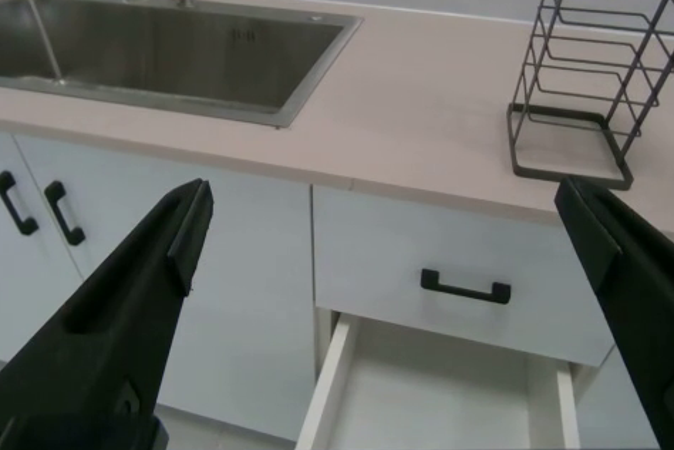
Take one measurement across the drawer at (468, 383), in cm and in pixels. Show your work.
Real span ≈ 33.0 cm
Edges: (317, 383), (570, 383)
Span in pixels = 570 - 317 = 253 px
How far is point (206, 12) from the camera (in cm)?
86.2
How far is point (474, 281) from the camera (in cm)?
54.2
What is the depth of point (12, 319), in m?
0.87
